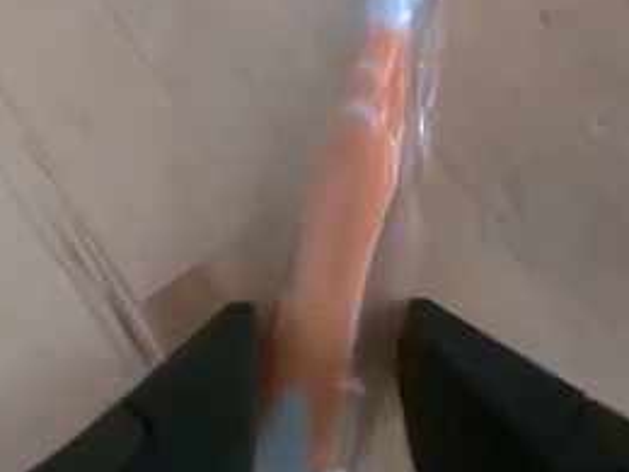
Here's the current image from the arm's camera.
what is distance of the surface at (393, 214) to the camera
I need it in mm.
The surface at (393, 214) lies at roughly 104 mm from the camera.
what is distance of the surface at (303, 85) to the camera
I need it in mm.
The surface at (303, 85) lies at roughly 103 mm from the camera.
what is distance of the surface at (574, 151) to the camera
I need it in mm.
The surface at (574, 151) lies at roughly 101 mm from the camera.
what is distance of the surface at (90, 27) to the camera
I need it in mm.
The surface at (90, 27) lies at roughly 105 mm from the camera.
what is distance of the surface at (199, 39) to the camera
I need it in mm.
The surface at (199, 39) lies at roughly 104 mm from the camera.
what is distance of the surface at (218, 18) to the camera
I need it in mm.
The surface at (218, 18) lies at roughly 104 mm from the camera.
